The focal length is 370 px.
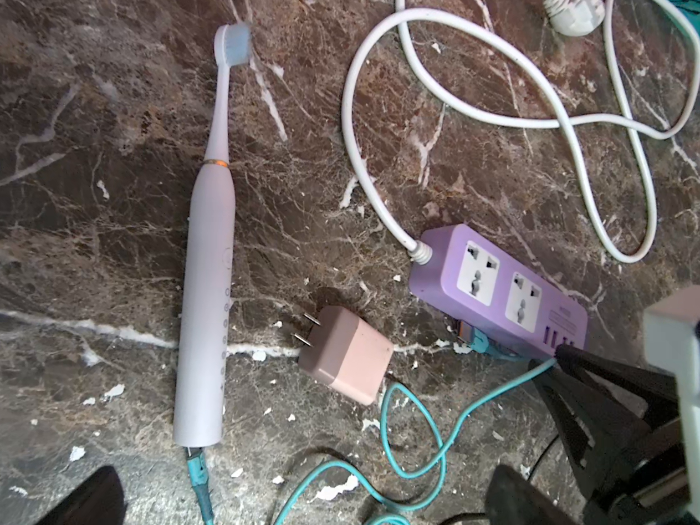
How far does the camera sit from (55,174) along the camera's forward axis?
0.166 m

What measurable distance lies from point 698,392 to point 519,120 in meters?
0.243

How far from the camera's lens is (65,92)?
0.563ft

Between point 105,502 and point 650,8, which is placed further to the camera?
point 650,8

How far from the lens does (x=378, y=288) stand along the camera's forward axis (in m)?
0.263

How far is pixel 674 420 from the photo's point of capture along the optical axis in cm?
21.6

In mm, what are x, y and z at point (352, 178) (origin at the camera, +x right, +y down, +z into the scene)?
(0, -54, 259)

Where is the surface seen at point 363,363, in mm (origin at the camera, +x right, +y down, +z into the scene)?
(6, 56, 220)

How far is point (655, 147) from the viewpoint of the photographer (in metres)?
0.486

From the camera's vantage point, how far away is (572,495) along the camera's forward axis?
358 mm

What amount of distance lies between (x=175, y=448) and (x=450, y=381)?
0.650ft

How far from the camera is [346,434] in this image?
24.1cm

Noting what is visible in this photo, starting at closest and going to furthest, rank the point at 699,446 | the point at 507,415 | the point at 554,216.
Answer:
1. the point at 699,446
2. the point at 507,415
3. the point at 554,216

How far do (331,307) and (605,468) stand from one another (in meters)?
0.175

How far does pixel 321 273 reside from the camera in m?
0.241

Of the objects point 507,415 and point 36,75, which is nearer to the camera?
point 36,75

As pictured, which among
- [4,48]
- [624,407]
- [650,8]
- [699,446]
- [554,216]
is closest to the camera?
[4,48]

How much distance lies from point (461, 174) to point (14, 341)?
12.11 inches

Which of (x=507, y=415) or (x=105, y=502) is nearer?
(x=105, y=502)

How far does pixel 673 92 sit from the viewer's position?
51.8 centimetres

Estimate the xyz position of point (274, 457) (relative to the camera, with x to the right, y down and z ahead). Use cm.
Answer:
(-4.6, 10.9, 21.4)

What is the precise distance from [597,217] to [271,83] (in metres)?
0.338

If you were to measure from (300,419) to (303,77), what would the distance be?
0.670ft
